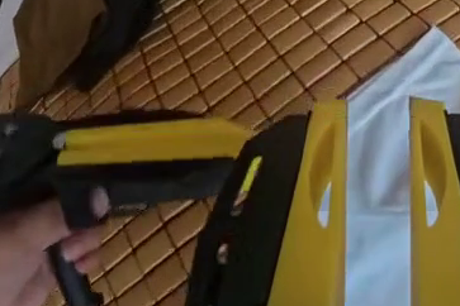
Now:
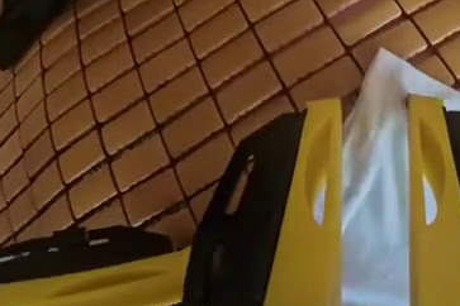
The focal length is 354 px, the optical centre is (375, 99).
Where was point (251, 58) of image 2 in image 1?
[271, 59]
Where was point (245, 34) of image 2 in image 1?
[265, 46]
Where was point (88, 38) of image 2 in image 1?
[154, 63]
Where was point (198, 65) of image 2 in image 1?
[236, 67]
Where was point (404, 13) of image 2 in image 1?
[362, 21]
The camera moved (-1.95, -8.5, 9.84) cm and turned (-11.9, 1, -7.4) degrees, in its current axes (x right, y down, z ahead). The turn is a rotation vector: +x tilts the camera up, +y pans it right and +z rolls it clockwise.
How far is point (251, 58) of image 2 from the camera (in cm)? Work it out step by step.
In image 1: (271, 59)
Lens distortion: small
Corrected for the turn = (271, 59) rotated by (11.9, -1, 7.4) degrees = (270, -33)
Parallax in y = -33 - 58 = -91 px
Pixels from centre = -33 - 99 = -132 px
Depth = (focal length * move down - pixels from centre * move ahead) / parallax = (354 * (-8.5) - (-132) * 9.84) / (-91) = (-3009 - (-1298.88)) / (-91) = -1710.12 / (-91) = 18.8 cm
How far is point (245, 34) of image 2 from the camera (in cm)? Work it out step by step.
In image 1: (265, 46)
Lens distortion: too large to triangulate
Depth by eye: about 18.9 cm
